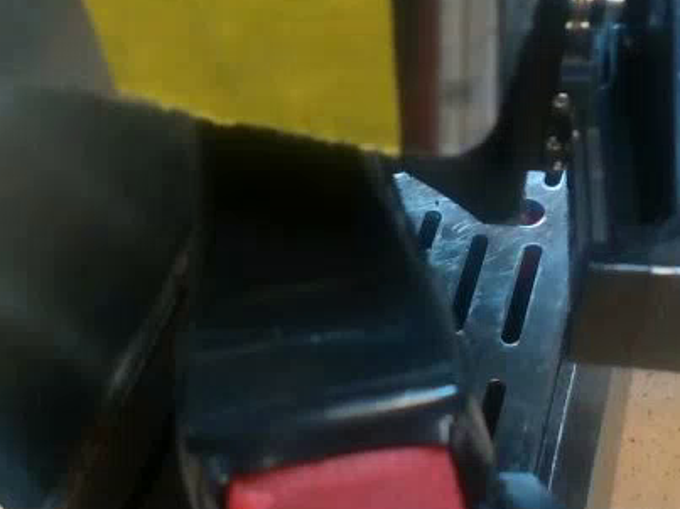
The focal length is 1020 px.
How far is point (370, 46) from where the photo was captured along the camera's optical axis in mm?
67

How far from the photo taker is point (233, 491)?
9.0 centimetres

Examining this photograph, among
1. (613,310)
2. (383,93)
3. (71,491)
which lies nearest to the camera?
(383,93)

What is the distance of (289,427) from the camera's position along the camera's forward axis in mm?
91

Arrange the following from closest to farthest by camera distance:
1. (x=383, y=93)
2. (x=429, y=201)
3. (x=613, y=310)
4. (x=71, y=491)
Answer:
1. (x=383, y=93)
2. (x=613, y=310)
3. (x=71, y=491)
4. (x=429, y=201)

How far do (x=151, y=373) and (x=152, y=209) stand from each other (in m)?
0.05

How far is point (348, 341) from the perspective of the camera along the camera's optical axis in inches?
3.80

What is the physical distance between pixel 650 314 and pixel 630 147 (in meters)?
0.03

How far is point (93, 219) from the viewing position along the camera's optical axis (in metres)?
0.26

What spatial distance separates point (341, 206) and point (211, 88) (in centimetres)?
3.8

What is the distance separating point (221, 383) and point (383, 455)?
0.02 metres

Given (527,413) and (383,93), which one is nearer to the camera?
(383,93)

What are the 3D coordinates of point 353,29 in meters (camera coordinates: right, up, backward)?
(0.001, 0.014, -0.067)

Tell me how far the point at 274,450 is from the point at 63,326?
168mm

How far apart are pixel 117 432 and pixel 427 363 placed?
0.18 m

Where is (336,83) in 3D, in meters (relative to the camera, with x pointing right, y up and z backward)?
(0.000, 0.011, -0.070)

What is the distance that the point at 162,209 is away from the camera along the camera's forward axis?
0.957ft

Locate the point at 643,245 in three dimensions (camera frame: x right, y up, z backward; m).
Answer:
(0.038, 0.001, -0.129)

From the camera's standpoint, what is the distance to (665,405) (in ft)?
1.05

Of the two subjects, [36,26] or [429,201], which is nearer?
[36,26]

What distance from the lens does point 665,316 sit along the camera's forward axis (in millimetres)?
130

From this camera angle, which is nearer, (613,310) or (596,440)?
(613,310)

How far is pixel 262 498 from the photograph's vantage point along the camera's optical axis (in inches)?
3.49
